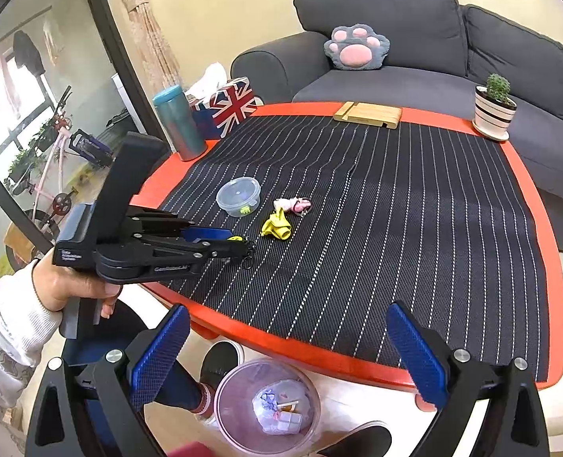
### Need to know how much deeper the surface at x=176, y=225 is than the surface at x=446, y=328. [cm]
7

### For this image, determine the depth of the surface at x=419, y=296. [cm]
20

### What's the camera's distance to the surface at x=386, y=243 in cm?
24

### Find the distance between the surface at x=293, y=126 and the camera. [cm]
46

### Checking: how far is the surface at x=342, y=35 from my camera right now in cm?
77

